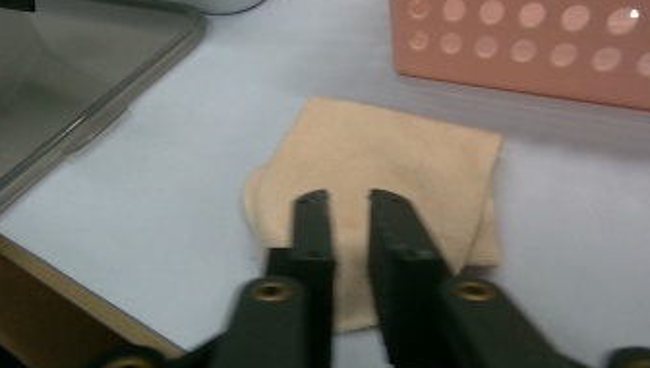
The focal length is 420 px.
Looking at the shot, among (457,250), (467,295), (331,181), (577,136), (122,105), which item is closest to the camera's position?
(467,295)

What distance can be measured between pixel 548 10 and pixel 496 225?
86 millimetres

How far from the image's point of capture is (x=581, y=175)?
6.39 inches

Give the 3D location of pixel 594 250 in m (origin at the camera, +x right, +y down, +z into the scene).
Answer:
(0.090, 0.022, 0.141)

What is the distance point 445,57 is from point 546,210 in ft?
0.28

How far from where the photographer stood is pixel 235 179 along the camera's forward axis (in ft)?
0.60

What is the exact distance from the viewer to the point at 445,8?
7.19 inches

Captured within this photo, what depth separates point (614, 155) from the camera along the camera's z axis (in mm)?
167

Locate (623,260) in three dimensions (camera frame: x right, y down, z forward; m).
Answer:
(0.097, 0.025, 0.137)

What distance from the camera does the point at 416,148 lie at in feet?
0.50

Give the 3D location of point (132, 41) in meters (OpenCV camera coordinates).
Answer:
(-0.129, -0.095, 0.281)

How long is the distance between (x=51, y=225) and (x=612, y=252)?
21.9 cm

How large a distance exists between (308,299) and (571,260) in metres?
0.11

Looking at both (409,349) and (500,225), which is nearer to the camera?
(409,349)

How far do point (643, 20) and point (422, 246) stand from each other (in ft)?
0.47

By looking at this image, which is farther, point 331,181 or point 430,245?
point 331,181

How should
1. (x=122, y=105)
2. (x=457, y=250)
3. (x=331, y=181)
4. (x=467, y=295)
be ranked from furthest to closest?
(x=122, y=105)
(x=331, y=181)
(x=457, y=250)
(x=467, y=295)

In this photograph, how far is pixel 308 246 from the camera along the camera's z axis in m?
0.08

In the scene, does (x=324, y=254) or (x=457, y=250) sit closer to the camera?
(x=324, y=254)

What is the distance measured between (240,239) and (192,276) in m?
0.02

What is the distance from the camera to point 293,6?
0.29 meters

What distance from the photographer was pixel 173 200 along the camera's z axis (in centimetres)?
18.1

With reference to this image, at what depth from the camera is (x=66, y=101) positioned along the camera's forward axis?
0.795 ft
